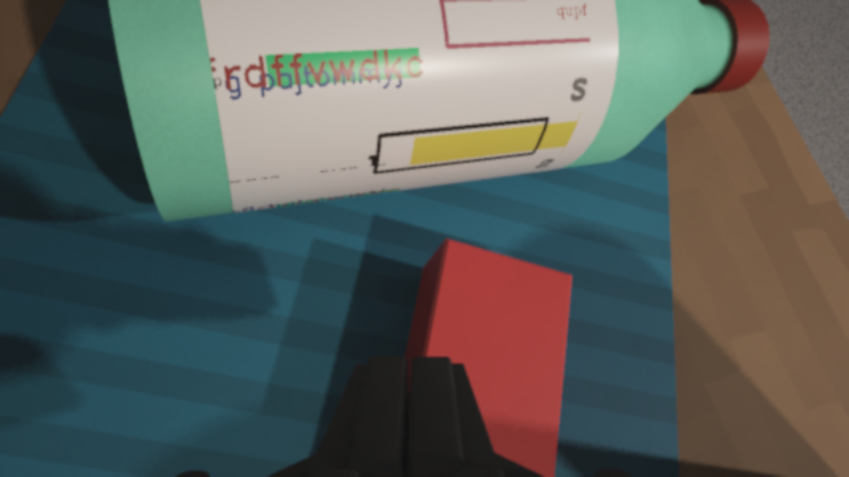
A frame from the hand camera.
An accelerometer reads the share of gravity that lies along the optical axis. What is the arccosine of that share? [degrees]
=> 26
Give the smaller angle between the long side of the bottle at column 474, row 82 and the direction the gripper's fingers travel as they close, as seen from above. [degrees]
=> 15
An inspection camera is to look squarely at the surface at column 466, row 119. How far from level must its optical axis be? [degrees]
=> 29
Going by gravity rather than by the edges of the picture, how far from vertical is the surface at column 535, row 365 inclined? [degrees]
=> 90
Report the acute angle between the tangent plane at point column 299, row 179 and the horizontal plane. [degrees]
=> 82
